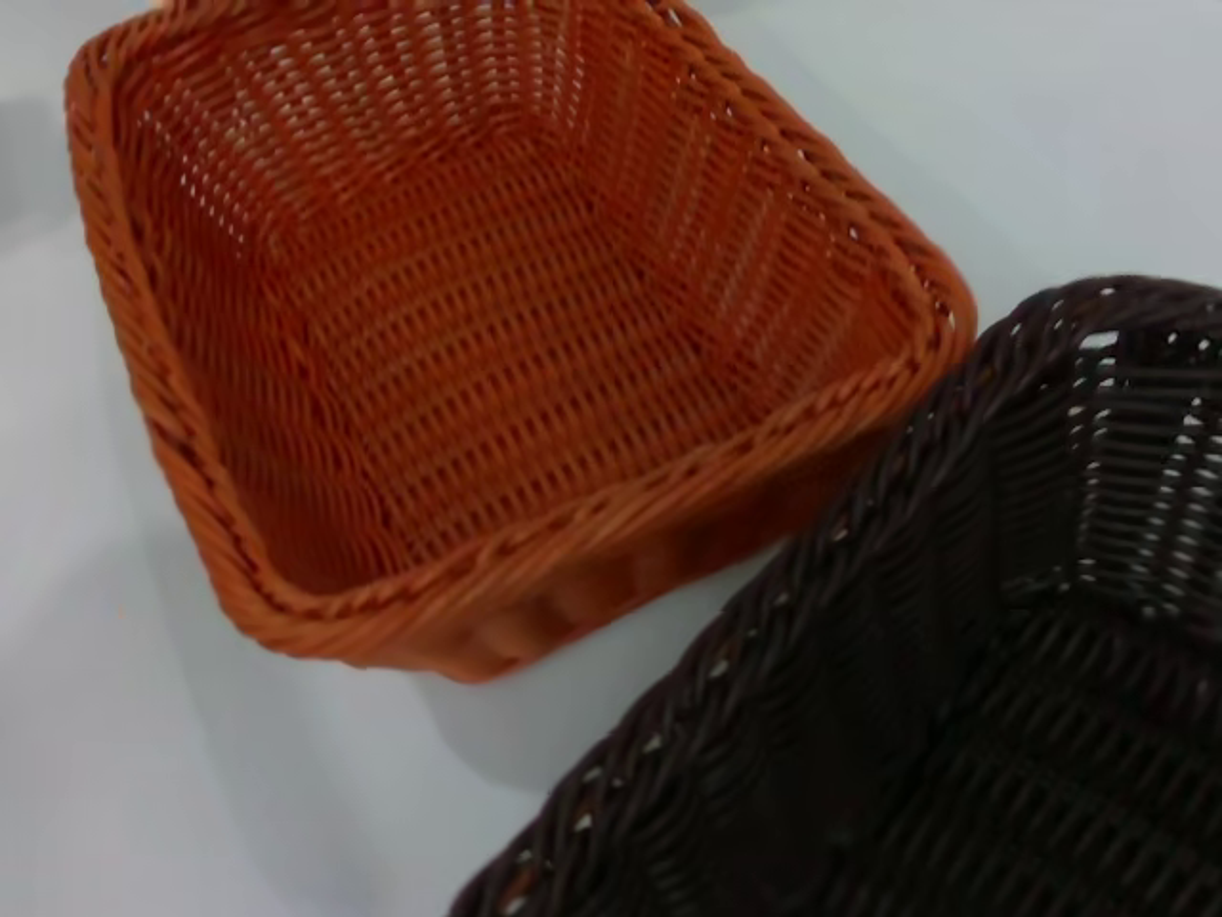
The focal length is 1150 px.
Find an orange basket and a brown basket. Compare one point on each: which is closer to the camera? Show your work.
Orange basket: at (478, 325), depth ≈ 41.9 cm
Brown basket: at (955, 705), depth ≈ 30.4 cm
Compare the depths: 30.4 < 41.9
Closer to the camera: brown basket
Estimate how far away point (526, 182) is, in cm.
46.6
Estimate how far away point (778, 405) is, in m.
0.374
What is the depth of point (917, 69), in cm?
49.5
